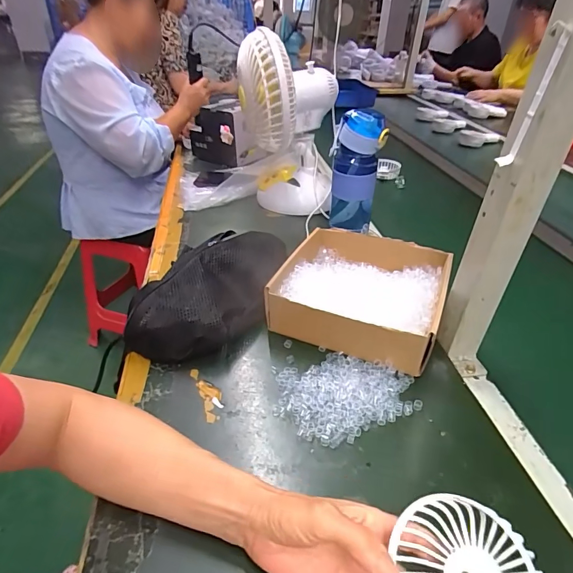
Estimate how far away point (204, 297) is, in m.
0.517
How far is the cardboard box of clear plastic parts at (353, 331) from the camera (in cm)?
55.9
